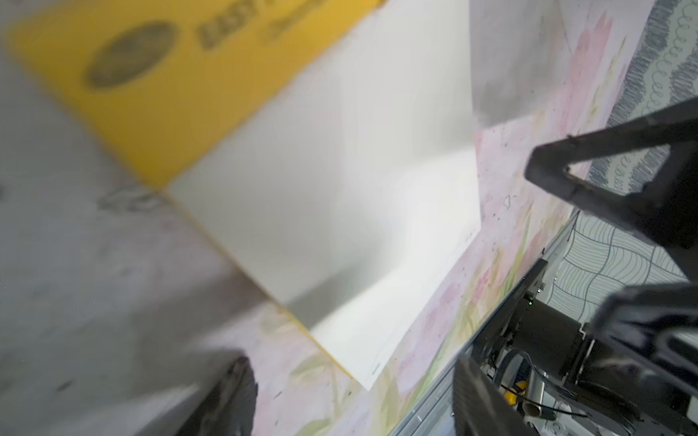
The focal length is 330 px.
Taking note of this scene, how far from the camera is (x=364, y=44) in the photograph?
0.073m

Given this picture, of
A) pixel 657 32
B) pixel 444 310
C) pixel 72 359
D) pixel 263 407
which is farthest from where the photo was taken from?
pixel 657 32

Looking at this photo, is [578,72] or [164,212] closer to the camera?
[164,212]

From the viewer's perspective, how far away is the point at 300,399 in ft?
0.427

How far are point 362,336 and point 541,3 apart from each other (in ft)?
0.555

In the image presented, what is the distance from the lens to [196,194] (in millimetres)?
67

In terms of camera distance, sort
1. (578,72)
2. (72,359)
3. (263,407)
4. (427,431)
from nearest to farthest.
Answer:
(72,359), (263,407), (578,72), (427,431)

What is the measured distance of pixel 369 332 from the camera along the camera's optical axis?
5.69 inches

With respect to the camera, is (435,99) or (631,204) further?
(631,204)

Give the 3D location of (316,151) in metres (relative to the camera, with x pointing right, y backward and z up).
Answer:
(-0.008, -0.082, 0.016)

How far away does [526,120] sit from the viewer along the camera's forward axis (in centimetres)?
19.7

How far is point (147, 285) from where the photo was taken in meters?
0.068

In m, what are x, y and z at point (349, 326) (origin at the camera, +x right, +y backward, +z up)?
(0.000, -0.130, -0.039)

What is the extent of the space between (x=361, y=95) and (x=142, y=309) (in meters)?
0.066

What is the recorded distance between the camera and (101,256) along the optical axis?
60 mm

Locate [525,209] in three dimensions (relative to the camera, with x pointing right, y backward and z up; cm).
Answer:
(15.3, -28.2, 0.8)

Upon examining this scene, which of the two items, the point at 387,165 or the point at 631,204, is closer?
the point at 387,165

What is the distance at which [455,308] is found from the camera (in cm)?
23.8

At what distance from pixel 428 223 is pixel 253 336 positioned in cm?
8.2

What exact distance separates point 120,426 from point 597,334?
0.123 meters

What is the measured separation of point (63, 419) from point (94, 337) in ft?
0.055

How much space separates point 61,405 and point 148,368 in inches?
0.58

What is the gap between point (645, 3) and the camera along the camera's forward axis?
34.1 centimetres
